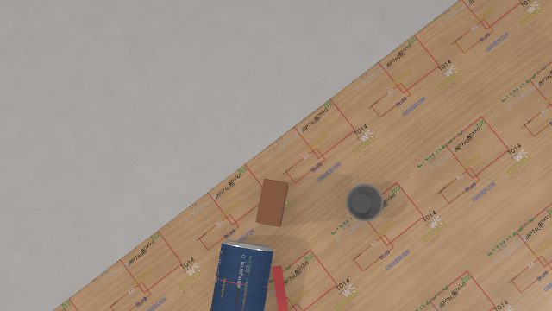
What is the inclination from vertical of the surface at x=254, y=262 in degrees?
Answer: 67
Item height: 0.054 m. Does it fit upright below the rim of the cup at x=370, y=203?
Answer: No
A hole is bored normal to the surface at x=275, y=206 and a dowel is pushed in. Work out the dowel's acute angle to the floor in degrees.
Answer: 90
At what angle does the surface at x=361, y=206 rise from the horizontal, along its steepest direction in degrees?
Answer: 1
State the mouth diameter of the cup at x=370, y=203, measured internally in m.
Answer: 0.047
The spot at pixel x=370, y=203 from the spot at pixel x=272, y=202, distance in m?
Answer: 0.169
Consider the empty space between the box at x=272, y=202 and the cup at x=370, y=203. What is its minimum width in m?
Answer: 0.085
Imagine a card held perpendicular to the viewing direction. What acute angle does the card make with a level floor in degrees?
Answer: 7
